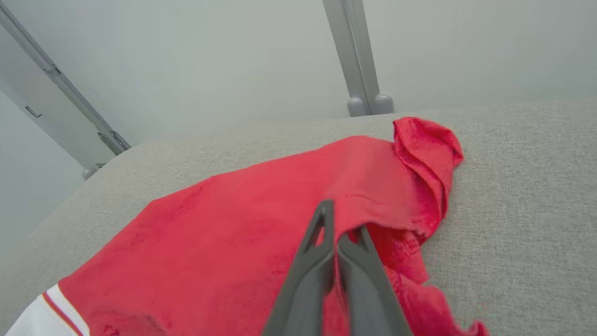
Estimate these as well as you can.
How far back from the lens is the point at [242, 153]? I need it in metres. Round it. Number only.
0.40
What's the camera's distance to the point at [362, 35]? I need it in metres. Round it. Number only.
0.58
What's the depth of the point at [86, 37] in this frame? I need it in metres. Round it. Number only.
0.90
